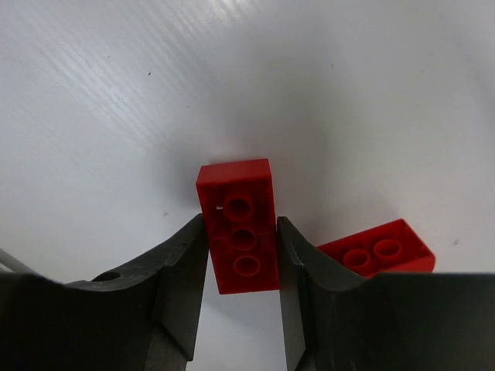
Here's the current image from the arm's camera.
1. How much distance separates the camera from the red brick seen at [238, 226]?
5.3 inches
